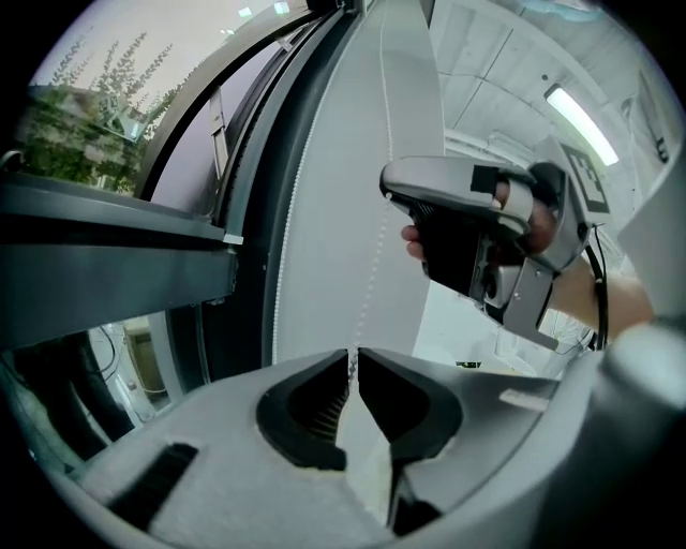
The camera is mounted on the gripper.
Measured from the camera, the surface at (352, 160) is 21.8 centimetres away.
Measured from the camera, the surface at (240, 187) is 16.9 centimetres away.
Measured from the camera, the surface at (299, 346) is 24.6 centimetres away.
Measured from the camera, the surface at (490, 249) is 11.1 centimetres away.
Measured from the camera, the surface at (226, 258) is 19.3 centimetres away.
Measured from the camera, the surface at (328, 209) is 22.8 centimetres away.
